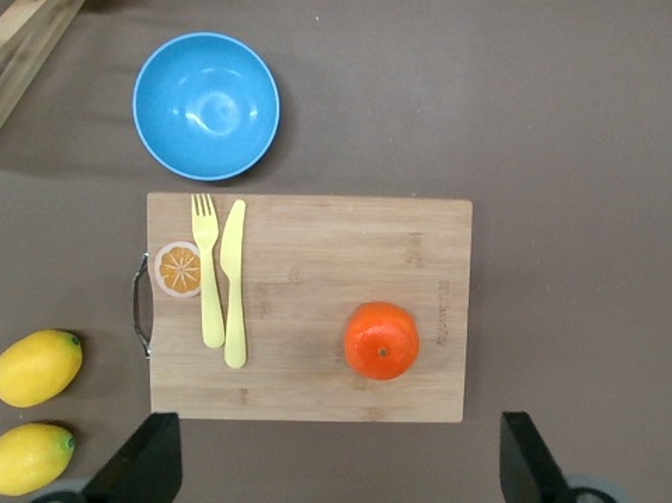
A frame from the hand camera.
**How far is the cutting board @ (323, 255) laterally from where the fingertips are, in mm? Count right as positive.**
-44

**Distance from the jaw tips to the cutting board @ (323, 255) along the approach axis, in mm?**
389

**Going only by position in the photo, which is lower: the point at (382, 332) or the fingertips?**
the fingertips

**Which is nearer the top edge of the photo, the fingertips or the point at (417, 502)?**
the fingertips

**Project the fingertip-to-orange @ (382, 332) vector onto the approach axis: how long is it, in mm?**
337

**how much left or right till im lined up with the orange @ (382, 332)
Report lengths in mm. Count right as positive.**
15

